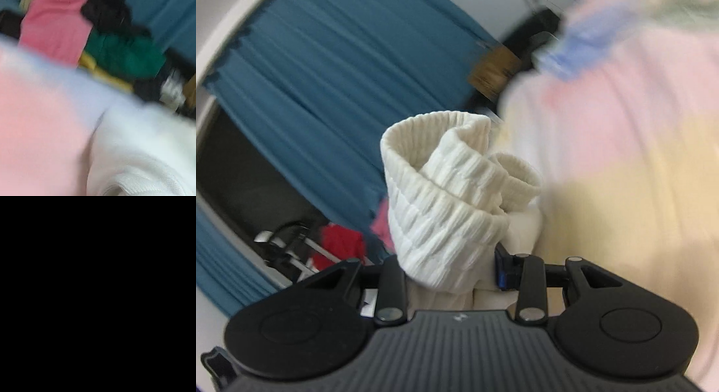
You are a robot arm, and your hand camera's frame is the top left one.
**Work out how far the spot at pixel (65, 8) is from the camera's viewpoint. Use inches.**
44.3

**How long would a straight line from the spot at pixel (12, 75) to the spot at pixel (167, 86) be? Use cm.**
109.5

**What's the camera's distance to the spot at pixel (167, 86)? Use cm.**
130.8

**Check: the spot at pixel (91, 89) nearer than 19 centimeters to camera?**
No

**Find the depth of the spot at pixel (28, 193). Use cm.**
20.8

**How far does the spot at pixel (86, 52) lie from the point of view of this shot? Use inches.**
40.4

